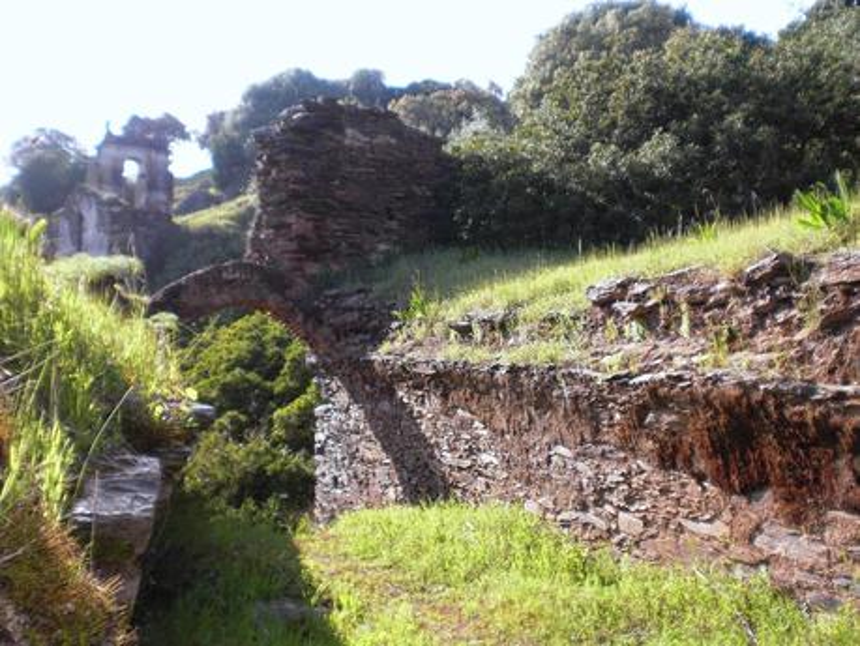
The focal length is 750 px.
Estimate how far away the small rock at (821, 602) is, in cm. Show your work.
Edges: (805, 601), (842, 602)
Real span ≈ 20.3 cm
Span in pixels = √((842 − 805)² + (602 − 601)²) = 37 px
Distance from the camera = focal length × real span ÷ span in pixels = 750 × 20.3 ÷ 37 = 411.5 cm
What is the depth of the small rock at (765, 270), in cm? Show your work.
Edges: (741, 278), (794, 258)
Real span ≈ 38.7 cm
Span in pixels = √((794 − 741)² + (278 − 258)²) = 57 px
Distance from the camera = focal length × real span ÷ span in pixels = 750 × 38.7 ÷ 57 = 509.2 cm
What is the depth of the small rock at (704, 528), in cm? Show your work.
Edges: (683, 527), (729, 529)
Real span ≈ 29.7 cm
Span in pixels = √((729 − 683)² + (529 − 527)²) = 46 px
Distance from the camera = focal length × real span ÷ span in pixels = 750 × 29.7 ÷ 46 = 484.2 cm
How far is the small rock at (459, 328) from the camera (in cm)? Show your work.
Edges: (448, 328), (473, 328)
Real span ≈ 25.8 cm
Span in pixels = 473 − 448 = 25 px
Distance from the camera = focal length × real span ÷ span in pixels = 750 × 25.8 ÷ 25 = 774.0 cm
